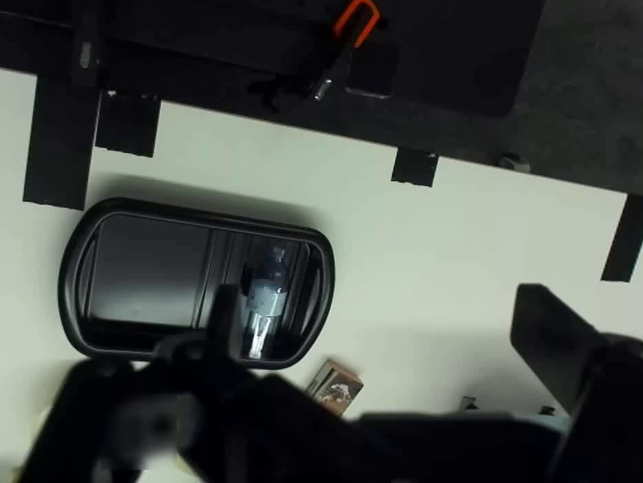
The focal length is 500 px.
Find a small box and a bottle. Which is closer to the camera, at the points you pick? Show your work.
Small box: pixel (334, 387), depth ≈ 53.8 cm
Bottle: pixel (267, 292), depth ≈ 48.1 cm
Depths: 48.1 < 53.8
Closer to the camera: bottle
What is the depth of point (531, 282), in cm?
60.9
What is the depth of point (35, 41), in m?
0.40
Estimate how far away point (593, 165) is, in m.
1.38
